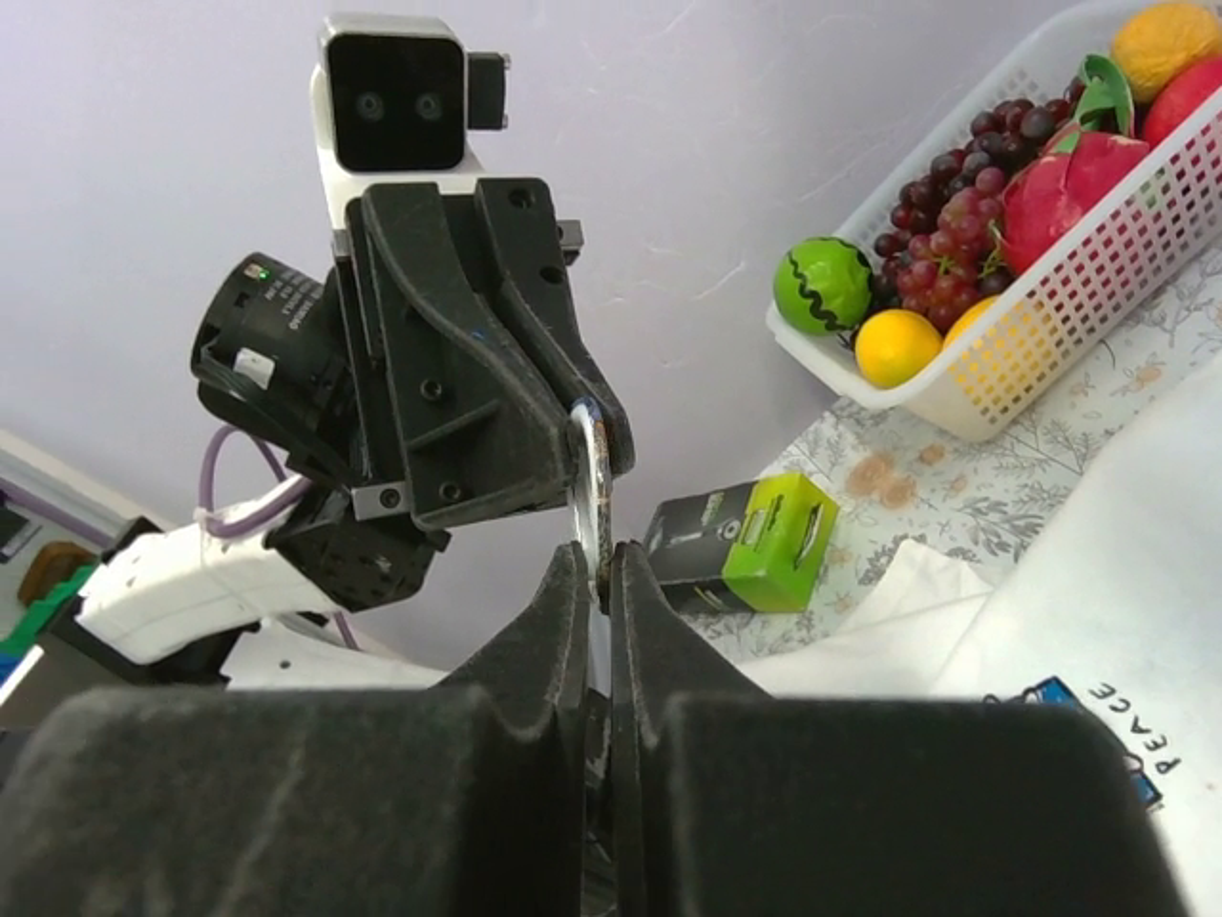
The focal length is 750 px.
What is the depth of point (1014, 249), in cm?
50.0
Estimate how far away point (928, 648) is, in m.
0.44
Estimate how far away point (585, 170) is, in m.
0.65
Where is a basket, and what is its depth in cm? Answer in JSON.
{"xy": [1156, 220], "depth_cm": 45.0}
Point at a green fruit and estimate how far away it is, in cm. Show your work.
Pixel: (821, 285)
Edges: (821, 237), (821, 335)
Size in pixels = 335 - 237 = 98 px
Real size ≈ 7.8 cm
Distance = focal length · real size / size in pixels = 750 · 7.8 / 98 = 59.7 cm
